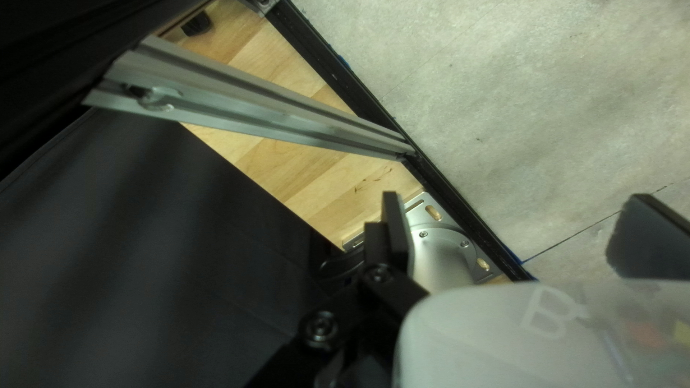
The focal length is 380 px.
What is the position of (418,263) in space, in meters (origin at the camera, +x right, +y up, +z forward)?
(0.082, -0.077, 0.432)

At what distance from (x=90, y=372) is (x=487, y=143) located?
1.379 feet

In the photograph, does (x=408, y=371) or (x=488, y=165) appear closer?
(x=408, y=371)

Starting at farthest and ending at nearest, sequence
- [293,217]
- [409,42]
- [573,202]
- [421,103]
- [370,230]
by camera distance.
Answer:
[293,217] > [573,202] > [421,103] > [409,42] > [370,230]

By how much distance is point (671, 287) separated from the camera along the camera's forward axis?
80 millimetres

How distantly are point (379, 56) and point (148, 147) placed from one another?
0.280 m

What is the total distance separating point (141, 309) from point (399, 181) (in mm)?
297

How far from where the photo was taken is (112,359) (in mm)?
337

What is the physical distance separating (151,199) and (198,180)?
0.056 m

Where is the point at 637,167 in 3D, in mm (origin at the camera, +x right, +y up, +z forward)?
(324, 30, 425)

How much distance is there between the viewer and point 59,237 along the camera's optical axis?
1.147 feet

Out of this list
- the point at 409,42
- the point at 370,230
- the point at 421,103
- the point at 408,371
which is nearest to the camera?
the point at 408,371

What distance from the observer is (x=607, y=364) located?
0.065 metres

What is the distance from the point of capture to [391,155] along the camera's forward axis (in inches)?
13.91

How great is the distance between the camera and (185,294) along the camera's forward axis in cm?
43.4

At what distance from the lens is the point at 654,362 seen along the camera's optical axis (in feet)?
0.212

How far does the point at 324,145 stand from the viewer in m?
0.246

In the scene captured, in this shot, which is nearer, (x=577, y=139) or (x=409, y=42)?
(x=409, y=42)

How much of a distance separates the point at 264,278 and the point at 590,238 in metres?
0.433

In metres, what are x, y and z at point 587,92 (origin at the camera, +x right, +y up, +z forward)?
(0.232, 0.099, 0.369)

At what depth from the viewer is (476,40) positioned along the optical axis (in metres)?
0.335

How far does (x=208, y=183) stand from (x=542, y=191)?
393mm

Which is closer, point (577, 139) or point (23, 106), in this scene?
point (23, 106)
